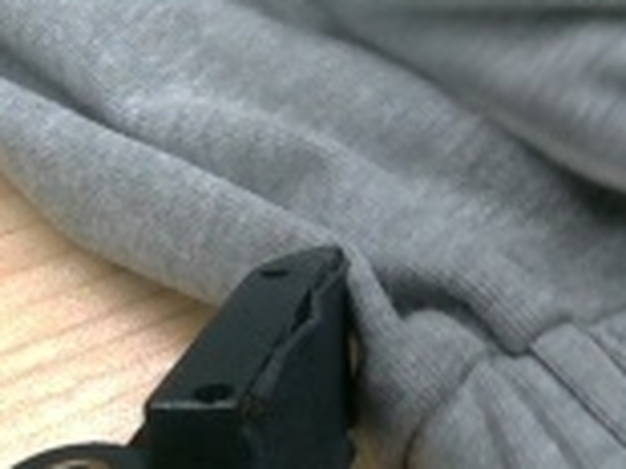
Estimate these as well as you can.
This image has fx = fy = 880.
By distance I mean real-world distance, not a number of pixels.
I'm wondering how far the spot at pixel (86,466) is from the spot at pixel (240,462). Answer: 0.01 m
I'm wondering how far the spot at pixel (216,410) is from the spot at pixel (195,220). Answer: 0.04 m
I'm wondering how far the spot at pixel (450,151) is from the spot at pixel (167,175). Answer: 0.03 m
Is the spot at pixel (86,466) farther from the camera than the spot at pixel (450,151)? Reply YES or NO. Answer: NO
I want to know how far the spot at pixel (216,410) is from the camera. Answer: 0.07 m
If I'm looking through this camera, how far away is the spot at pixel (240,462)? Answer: 0.07 m
